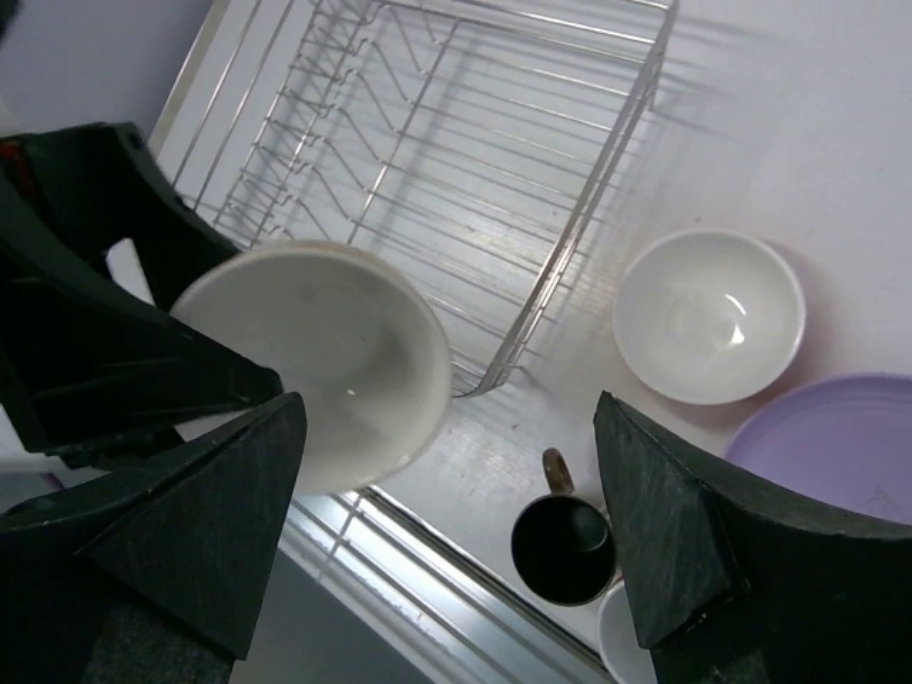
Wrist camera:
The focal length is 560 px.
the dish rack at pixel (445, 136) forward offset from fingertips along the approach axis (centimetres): 40.2
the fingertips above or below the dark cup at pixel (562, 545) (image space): above
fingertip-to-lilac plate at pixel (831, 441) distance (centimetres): 33.6
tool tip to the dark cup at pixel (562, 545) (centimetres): 28.9
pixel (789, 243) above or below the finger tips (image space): above
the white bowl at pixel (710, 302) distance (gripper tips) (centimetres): 32.6
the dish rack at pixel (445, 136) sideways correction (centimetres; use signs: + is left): 1.9
